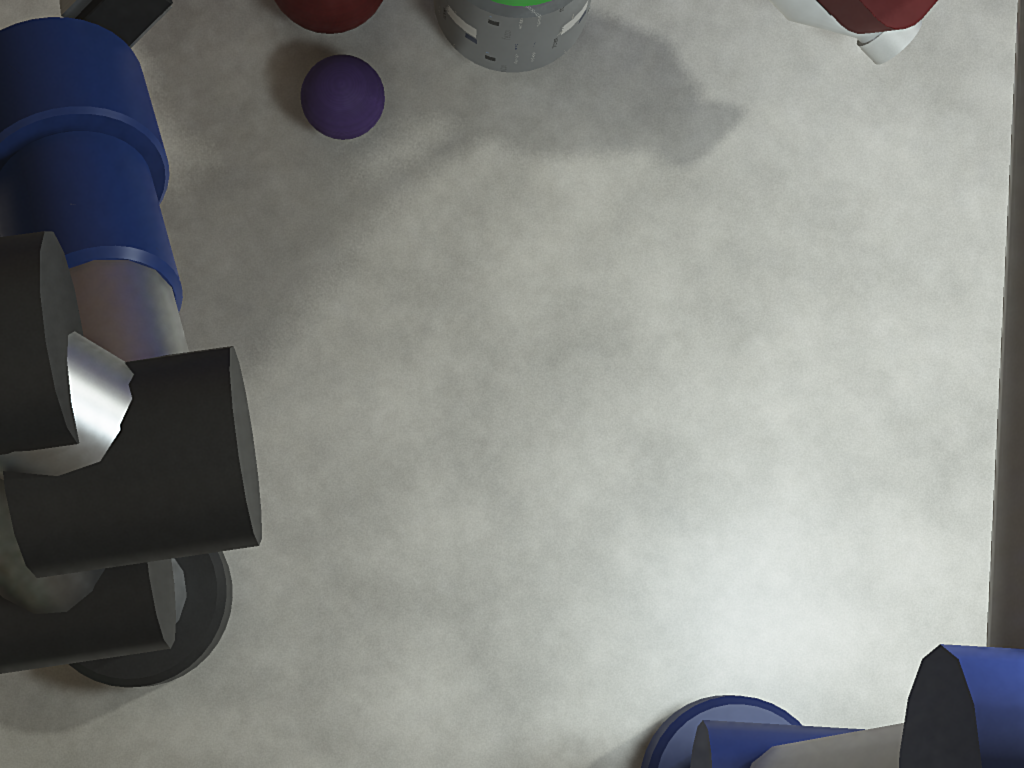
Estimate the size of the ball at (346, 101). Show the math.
True size ≈ 4.2 cm
Endpoints: (312, 67), (372, 127)
Size in the image = √((372 - 312)² + (127 - 67)²) = 85 px
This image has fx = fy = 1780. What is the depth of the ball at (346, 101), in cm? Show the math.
Depth = focal length · true size / size in the image = 1780 · 4.2 / 85 = 88.0 cm
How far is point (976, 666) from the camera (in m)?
0.38
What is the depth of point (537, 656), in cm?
88.7
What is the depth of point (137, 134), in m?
0.67
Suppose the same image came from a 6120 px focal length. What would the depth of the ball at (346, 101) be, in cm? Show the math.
Depth = focal length · true size / size in the image = 6120 · 4.2 / 85 = 302.4 cm
